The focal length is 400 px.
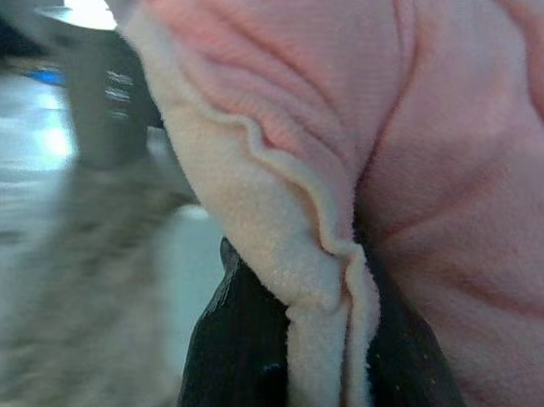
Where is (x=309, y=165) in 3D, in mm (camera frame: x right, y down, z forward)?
(6, -6, 63)

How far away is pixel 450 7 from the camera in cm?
8.9

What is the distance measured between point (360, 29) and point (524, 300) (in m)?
0.06

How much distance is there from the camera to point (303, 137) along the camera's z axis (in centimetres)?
6.5

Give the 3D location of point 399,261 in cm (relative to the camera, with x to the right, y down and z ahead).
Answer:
(2.8, 1.3, 8.7)

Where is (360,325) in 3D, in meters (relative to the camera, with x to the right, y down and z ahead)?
(0.013, 0.018, 0.058)

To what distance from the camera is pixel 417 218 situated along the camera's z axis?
8.6 cm

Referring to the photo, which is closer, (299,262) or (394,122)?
(299,262)

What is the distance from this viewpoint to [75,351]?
91.8cm

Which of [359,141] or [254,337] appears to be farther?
[359,141]

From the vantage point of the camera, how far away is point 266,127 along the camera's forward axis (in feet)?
0.21

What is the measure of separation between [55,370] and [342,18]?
1.03 meters

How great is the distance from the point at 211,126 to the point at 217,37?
0.053 feet

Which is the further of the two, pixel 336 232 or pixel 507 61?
pixel 507 61

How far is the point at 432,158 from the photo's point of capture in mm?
85

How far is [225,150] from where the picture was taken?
0.06 meters

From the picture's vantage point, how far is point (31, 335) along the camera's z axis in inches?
36.67

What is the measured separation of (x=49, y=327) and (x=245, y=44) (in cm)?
108.5

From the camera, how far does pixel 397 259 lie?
0.09 meters
